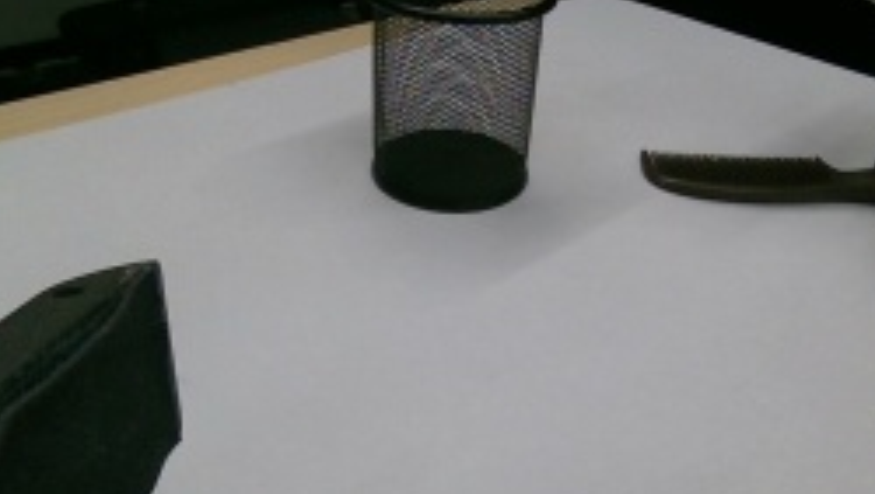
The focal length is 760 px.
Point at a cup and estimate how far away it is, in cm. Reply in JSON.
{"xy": [432, 166], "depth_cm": 36.6}
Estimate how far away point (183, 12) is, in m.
1.223
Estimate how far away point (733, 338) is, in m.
0.316
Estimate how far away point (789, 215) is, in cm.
40.3
